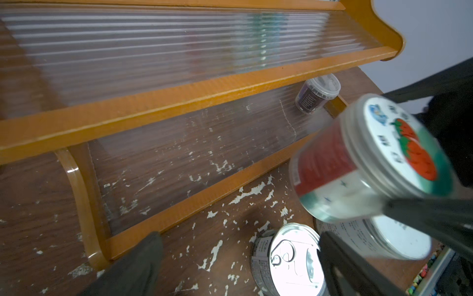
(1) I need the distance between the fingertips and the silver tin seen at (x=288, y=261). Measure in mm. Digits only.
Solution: 114
